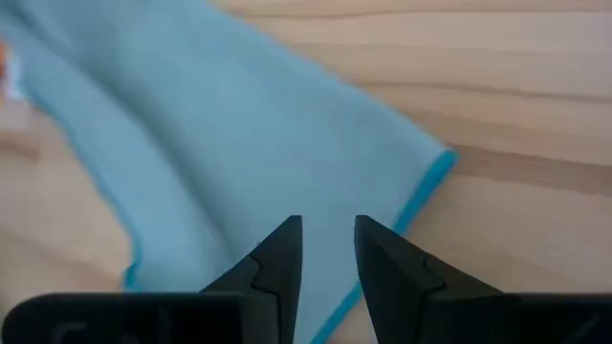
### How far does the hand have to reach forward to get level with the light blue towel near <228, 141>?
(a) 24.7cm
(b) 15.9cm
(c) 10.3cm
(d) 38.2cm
(c) 10.3cm

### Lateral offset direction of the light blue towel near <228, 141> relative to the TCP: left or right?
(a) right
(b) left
(b) left

